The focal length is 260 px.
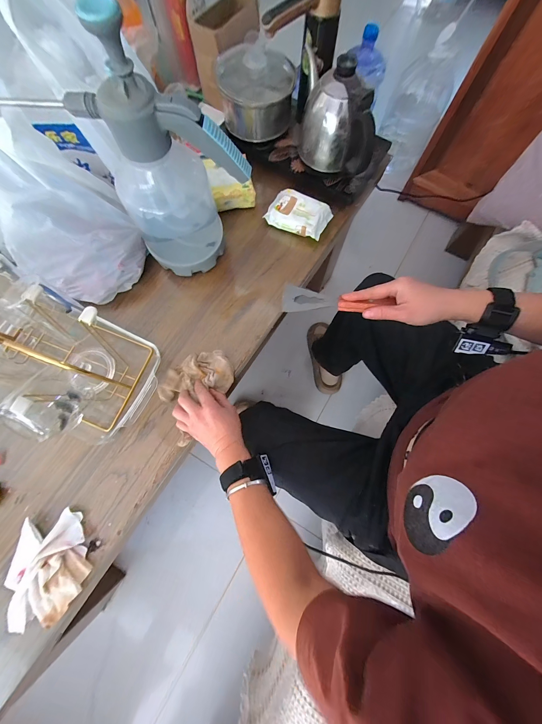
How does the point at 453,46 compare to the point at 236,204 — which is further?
the point at 453,46

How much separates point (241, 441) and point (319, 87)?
66.9cm

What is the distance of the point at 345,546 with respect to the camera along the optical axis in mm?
538

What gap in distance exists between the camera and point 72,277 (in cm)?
48.0

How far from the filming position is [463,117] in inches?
41.13

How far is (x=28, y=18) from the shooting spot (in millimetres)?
304

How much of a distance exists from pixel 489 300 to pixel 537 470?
24.9 cm

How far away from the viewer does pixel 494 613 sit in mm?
140

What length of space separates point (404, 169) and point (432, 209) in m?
0.335

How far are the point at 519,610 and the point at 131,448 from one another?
1.661 ft

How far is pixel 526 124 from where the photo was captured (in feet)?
2.903

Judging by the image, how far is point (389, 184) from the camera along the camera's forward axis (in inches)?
58.39

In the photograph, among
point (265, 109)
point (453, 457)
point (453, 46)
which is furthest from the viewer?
point (453, 46)

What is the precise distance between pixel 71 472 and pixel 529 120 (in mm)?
1637

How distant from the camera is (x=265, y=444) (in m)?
0.485

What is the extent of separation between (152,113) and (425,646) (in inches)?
22.00

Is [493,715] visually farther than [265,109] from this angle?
No

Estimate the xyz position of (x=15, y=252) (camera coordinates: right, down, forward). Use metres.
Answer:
(-0.431, -0.185, 0.437)

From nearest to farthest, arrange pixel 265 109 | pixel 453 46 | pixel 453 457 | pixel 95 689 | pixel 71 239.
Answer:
pixel 453 457 < pixel 71 239 < pixel 265 109 < pixel 95 689 < pixel 453 46

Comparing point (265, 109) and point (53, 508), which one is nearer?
point (53, 508)

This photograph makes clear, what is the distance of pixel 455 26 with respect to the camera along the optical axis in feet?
3.160

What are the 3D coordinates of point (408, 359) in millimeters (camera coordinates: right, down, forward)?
(275, -5, 518)

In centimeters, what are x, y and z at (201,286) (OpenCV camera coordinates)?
(-15.0, -16.4, 56.2)
